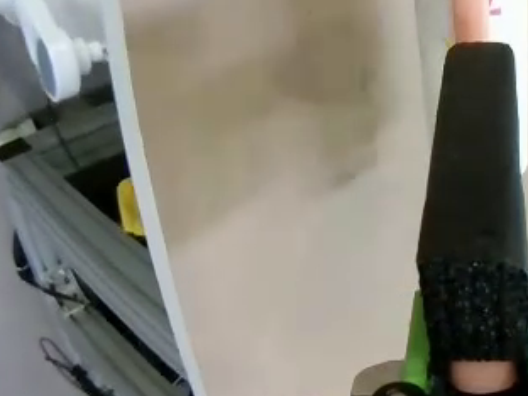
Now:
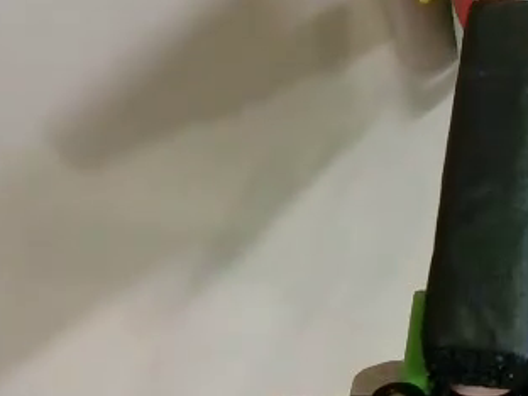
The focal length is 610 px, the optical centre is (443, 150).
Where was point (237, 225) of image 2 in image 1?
[394, 173]
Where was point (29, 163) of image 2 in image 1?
[315, 107]
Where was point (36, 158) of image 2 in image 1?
[319, 104]
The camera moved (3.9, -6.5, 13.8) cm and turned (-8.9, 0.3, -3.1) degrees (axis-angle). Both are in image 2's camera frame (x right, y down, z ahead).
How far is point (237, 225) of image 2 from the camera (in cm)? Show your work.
Match in image 1: (394, 173)
Lens distortion: too large to triangulate
Estimated depth ≈ 19.0 cm
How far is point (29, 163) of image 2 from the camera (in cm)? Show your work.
Match in image 1: (315, 107)
Lens distortion: too large to triangulate
Estimated depth ≈ 11.7 cm
